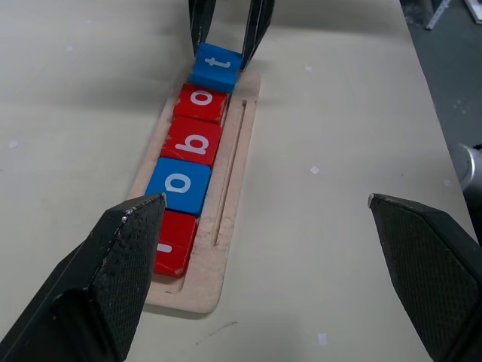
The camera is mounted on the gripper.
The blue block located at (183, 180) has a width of 3.1 cm.
